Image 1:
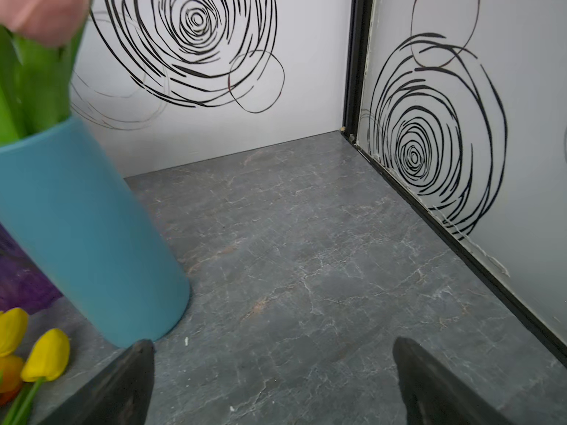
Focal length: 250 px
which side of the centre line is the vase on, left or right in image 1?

left

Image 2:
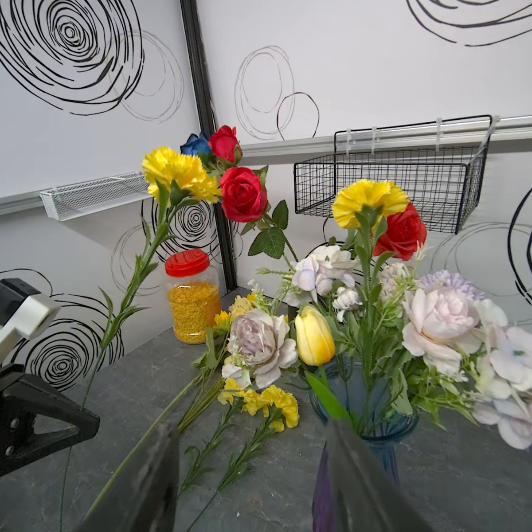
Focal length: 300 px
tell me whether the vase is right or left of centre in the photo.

right

